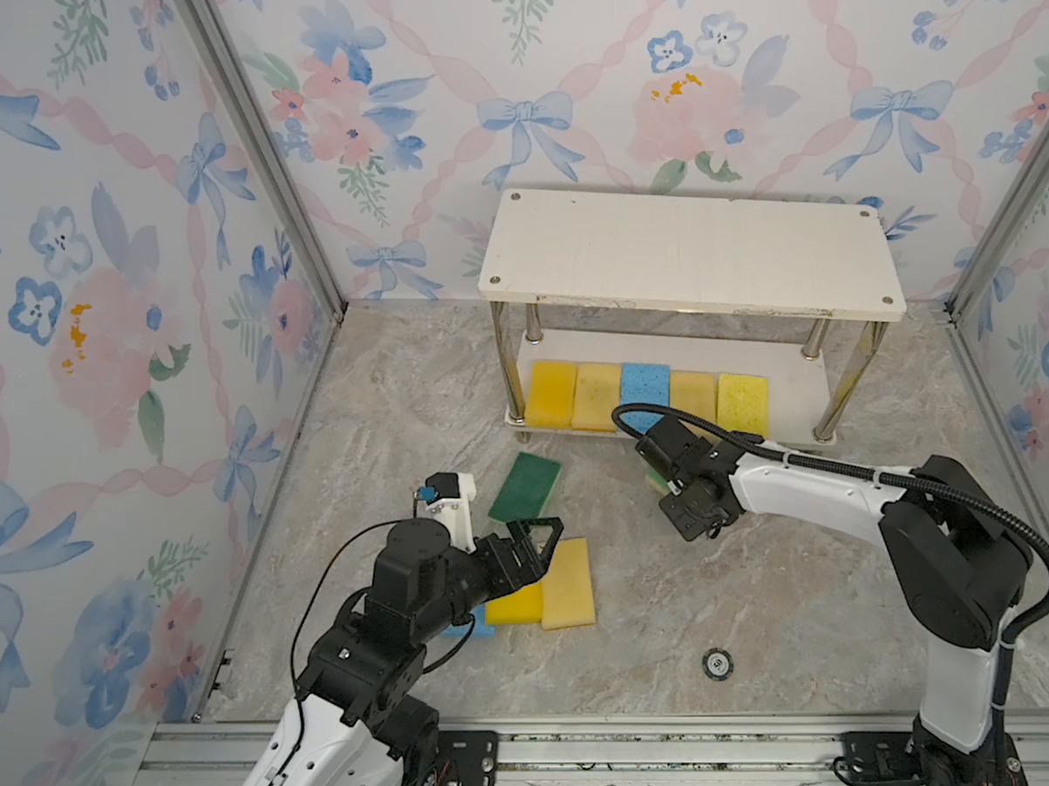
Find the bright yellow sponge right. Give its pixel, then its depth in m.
(548, 395), 0.981 m
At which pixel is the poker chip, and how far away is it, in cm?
(716, 665), 83.0 cm
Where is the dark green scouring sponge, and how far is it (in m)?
(530, 479), 0.980 m
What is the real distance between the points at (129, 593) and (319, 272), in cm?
62.4
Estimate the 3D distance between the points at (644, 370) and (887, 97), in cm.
54.3
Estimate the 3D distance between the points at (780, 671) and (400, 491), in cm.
59.2
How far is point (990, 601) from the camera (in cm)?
49.8
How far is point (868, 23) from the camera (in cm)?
88.4
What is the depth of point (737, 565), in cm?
91.5
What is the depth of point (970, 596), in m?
0.49
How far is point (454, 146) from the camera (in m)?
1.02
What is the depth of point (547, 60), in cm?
91.9
